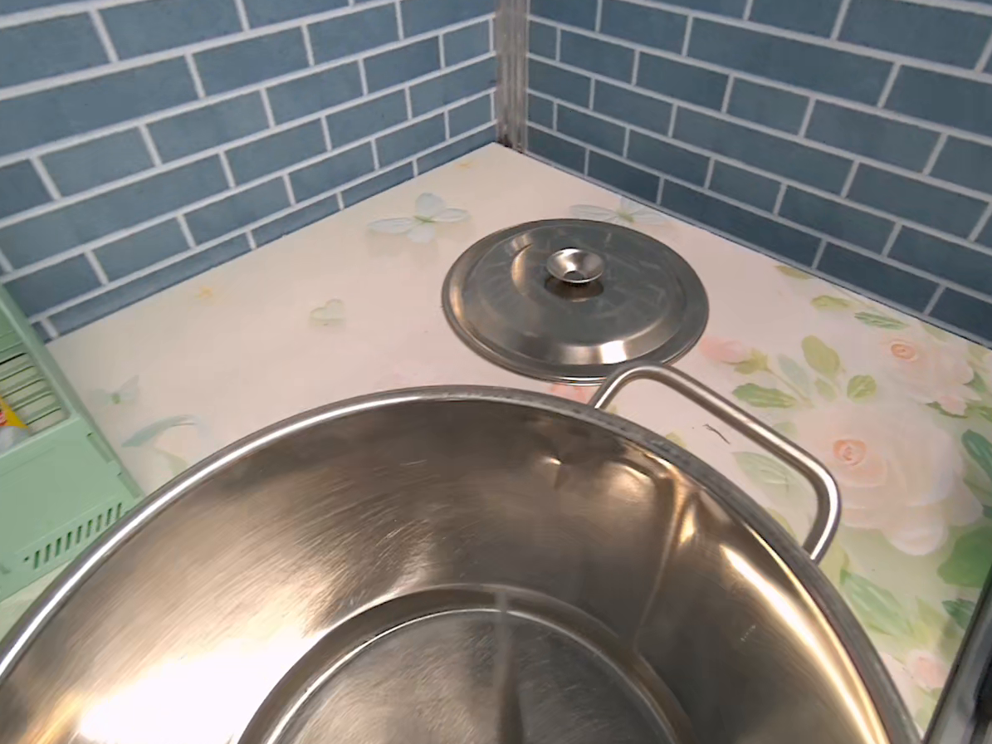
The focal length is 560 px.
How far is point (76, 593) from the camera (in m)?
0.17
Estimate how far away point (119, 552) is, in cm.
18.3
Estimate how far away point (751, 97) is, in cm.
59.0
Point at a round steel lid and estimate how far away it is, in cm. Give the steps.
Pixel: (569, 296)
Edge pixels: (445, 282), (706, 319)
Apparent size = √((706 − 445)² + (319 − 282)²) = 264 px
Physical size ≈ 25.8 cm
Depth = focal length × physical size ÷ apparent size = 560 × 25.8 ÷ 264 = 54.7 cm
